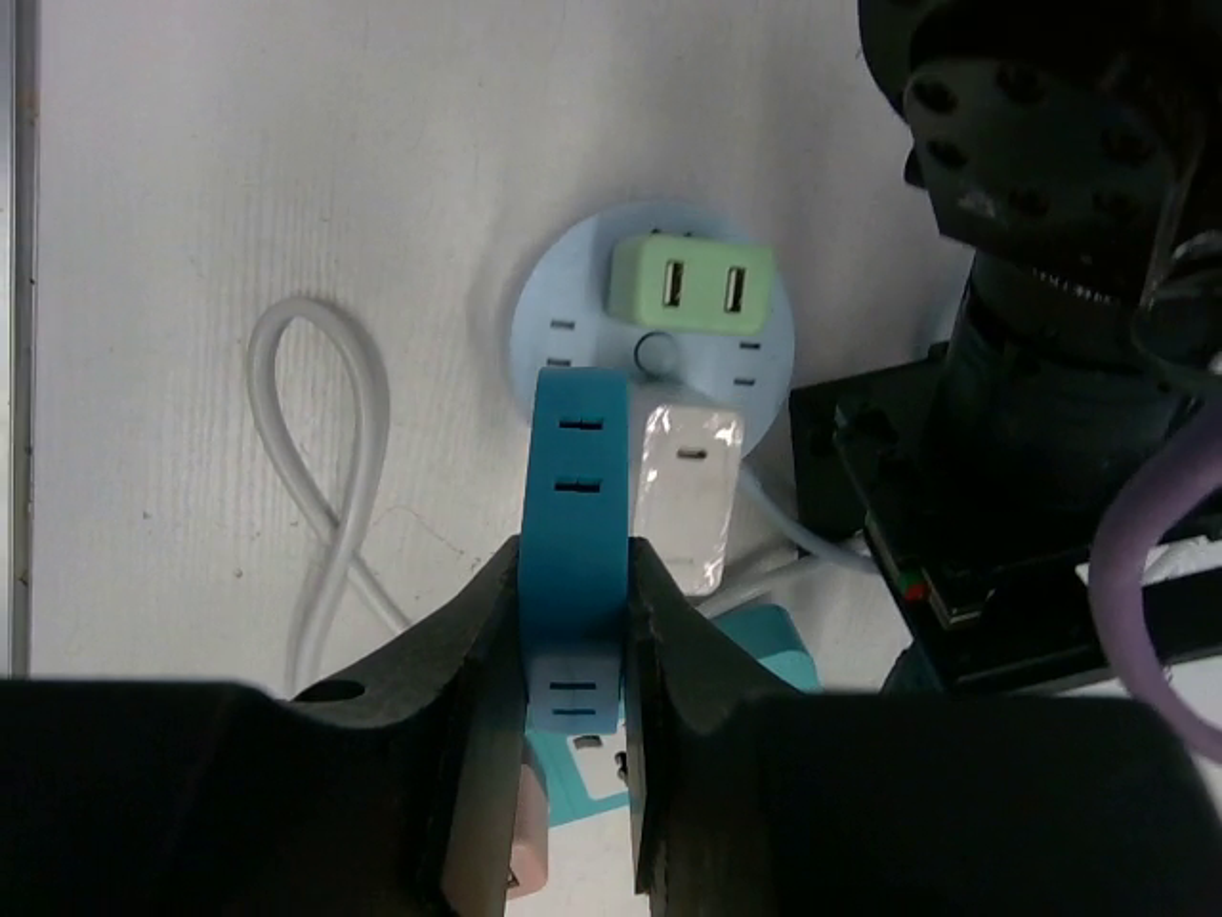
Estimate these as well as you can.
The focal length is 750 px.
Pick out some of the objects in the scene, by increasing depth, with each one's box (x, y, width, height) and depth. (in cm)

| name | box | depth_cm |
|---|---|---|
| green plug adapter | [607, 233, 168, 103] | 24.7 |
| white plug adapter | [630, 382, 115, 214] | 25.2 |
| round white power strip | [510, 203, 284, 250] | 27.6 |
| white cable | [246, 298, 165, 395] | 28.0 |
| white cable | [697, 556, 124, 63] | 30.8 |

